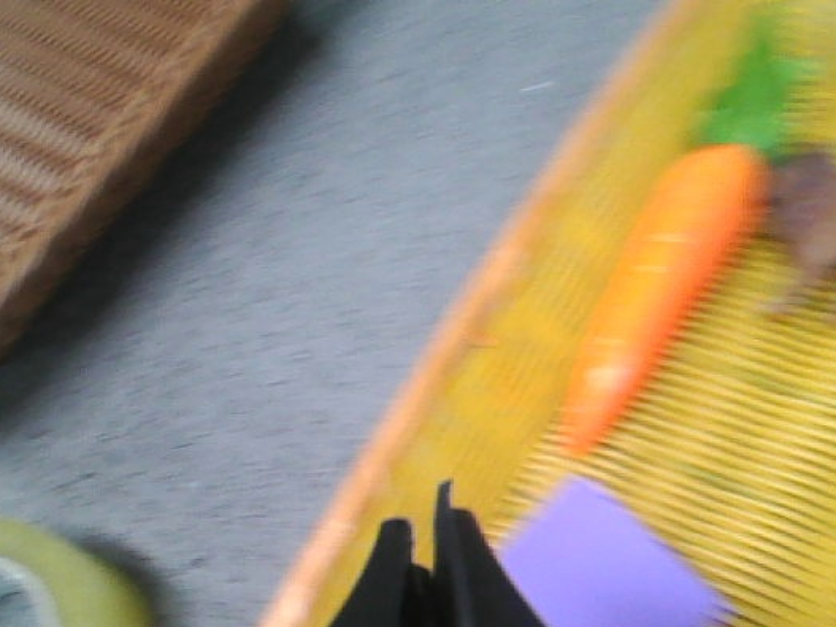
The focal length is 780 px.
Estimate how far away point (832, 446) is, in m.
0.31
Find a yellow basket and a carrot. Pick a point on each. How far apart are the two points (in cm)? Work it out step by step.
Yellow basket: pixel (437, 383), depth ~ 27.9 cm
Carrot: pixel (657, 302), depth ~ 31.7 cm
Difference across the image ~ 9.6 cm
Depth difference = 31.7 - 27.9 = 3.8 cm
Total distance = sqrt(difference across the image**2 + depth difference**2) = sqrt(9.6**2 + 3.8**2) = 10.3 cm
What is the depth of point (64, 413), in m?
0.36
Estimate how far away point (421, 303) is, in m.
0.37
